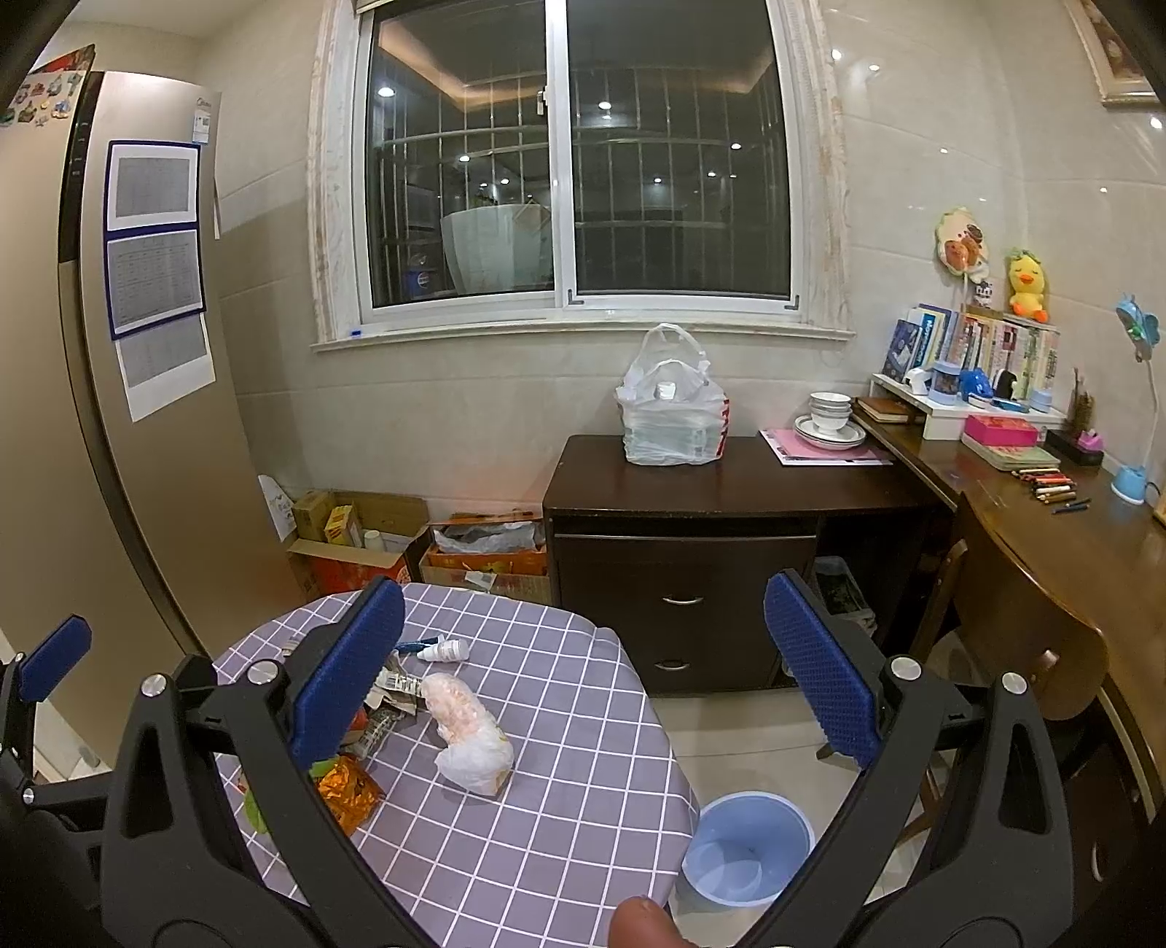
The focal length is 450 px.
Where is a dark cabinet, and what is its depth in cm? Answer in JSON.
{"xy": [693, 555], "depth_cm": 87.6}
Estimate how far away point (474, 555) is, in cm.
119.7
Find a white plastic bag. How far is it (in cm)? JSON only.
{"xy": [671, 409], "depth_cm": 98.5}
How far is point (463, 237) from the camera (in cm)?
125.8
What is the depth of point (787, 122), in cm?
93.3
